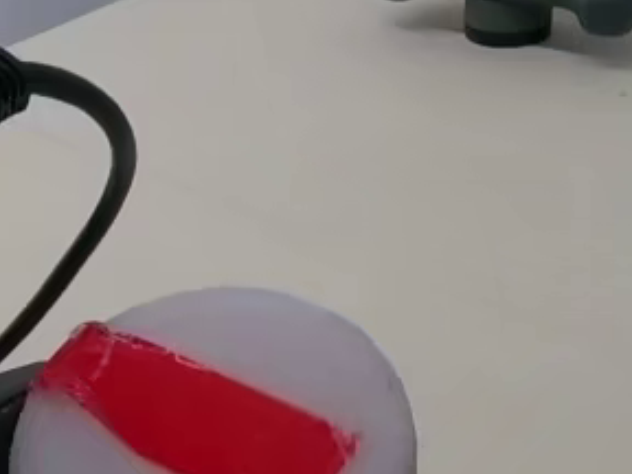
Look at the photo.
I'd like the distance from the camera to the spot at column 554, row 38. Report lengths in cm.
I'd say 67.0 centimeters.
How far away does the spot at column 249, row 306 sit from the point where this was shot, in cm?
9.3 centimeters or so.
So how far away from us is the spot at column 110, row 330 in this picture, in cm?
The camera is 8.9 centimeters from the spot at column 110, row 330.
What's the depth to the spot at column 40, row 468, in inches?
That's 3.0 inches.
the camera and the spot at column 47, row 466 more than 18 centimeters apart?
No.
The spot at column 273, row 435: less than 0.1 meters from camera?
Yes.
